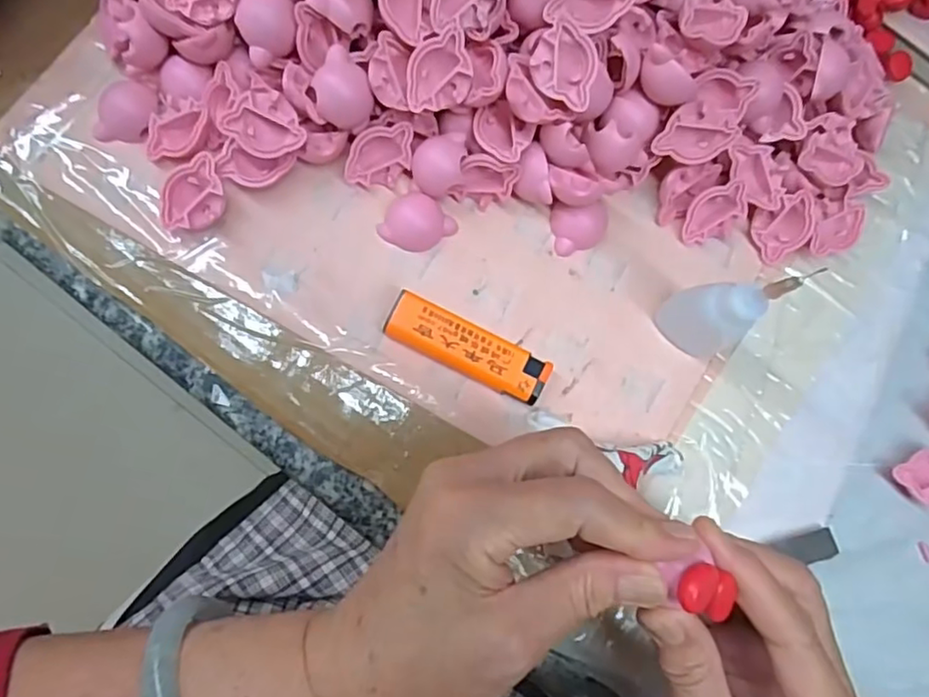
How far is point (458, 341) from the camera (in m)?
0.296
